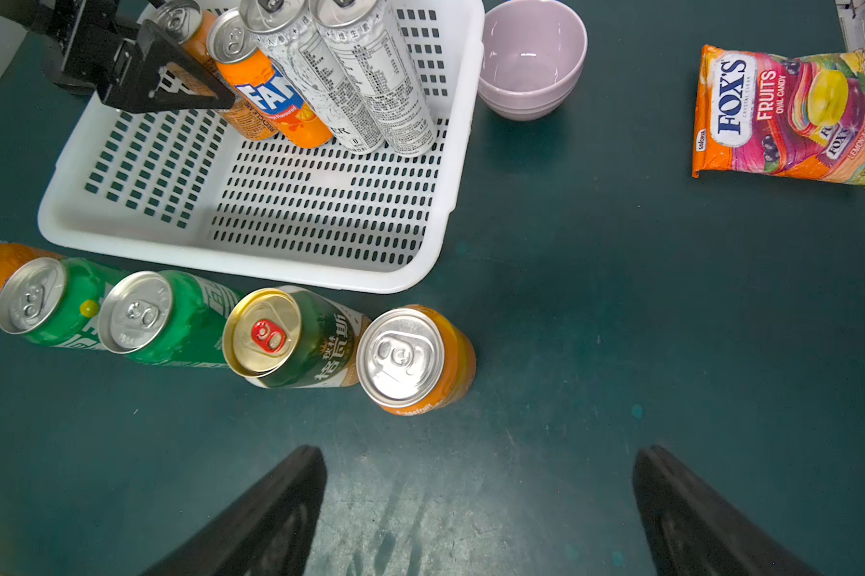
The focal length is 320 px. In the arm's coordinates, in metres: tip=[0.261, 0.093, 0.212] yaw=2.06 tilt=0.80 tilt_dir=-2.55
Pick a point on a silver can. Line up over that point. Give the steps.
Silver can: pixel (358, 25)
Going straight down, the gripper lands at: (498, 425)
Gap right in the image ≈ -0.088 m
Gap up in the image ≈ 0.252 m
Image right, in the arm's axes = (cos(yaw), sin(yaw)) = (cos(2.06), sin(2.06)) = (-0.470, 0.883)
Image up, in the arm's axes = (-sin(yaw), cos(yaw)) = (-0.883, -0.470)
Move = gap right × image right + gap up × image up = -0.088 × (-0.470, 0.883) + 0.252 × (-0.883, -0.470) = (-0.181, -0.196) m
New position = tip + move = (0.261, 0.093) + (-0.181, -0.196) = (0.080, -0.103) m
Length of the move = √((-0.181)² + (-0.196)²) = 0.267 m
Lined up to begin with (within 0.02 m)? 0.267 ≥ 0.02, so no
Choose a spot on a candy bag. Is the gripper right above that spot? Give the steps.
Candy bag: pixel (786, 113)
Going straight down, the gripper lands at: (498, 425)
Gap right in the image ≈ 0.281 m
Gap up in the image ≈ 0.263 m
Image right, in the arm's axes = (cos(yaw), sin(yaw)) = (cos(2.06), sin(2.06)) = (-0.470, 0.883)
Image up, in the arm's axes = (-sin(yaw), cos(yaw)) = (-0.883, -0.470)
Move = gap right × image right + gap up × image up = 0.281 × (-0.470, 0.883) + 0.263 × (-0.883, -0.470) = (-0.364, 0.125) m
New position = tip + move = (0.261, 0.093) + (-0.364, 0.125) = (-0.103, 0.218) m
Length of the move = √((-0.364)² + 0.125²) = 0.385 m
Lined up (within 0.02 m)? 0.385 ≥ 0.02, so no
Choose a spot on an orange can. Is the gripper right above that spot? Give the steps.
Orange can: pixel (246, 67)
Going straight down, the gripper lands at: (498, 425)
Gap right in the image ≈ -0.208 m
Gap up in the image ≈ 0.271 m
Image right, in the arm's axes = (cos(yaw), sin(yaw)) = (cos(2.06), sin(2.06)) = (-0.470, 0.883)
Image up, in the arm's axes = (-sin(yaw), cos(yaw)) = (-0.883, -0.470)
Move = gap right × image right + gap up × image up = -0.208 × (-0.470, 0.883) + 0.271 × (-0.883, -0.470) = (-0.142, -0.311) m
New position = tip + move = (0.261, 0.093) + (-0.142, -0.311) = (0.119, -0.218) m
Length of the move = √((-0.142)² + (-0.311)²) = 0.342 m
Lined up (within 0.02 m)? 0.342 ≥ 0.02, so no
